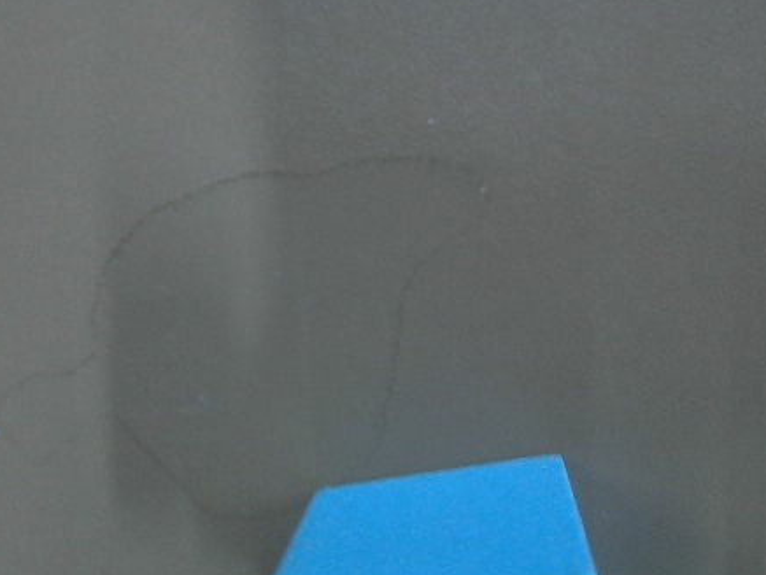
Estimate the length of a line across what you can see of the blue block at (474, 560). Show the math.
True size ≈ 5.2 cm
Endpoints: (283, 560), (591, 560)
Size in the image = 591 − 283 = 308 px
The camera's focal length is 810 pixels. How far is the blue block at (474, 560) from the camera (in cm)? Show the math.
Depth = focal length × true size / size in the image = 810 × 5.2 / 308 = 13.7 cm
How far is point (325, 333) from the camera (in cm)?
16.4
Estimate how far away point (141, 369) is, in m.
0.165
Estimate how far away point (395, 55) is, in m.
0.159
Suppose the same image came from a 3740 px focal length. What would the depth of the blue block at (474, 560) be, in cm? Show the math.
Depth = focal length × true size / size in the image = 3740 × 5.2 / 308 = 63.1 cm
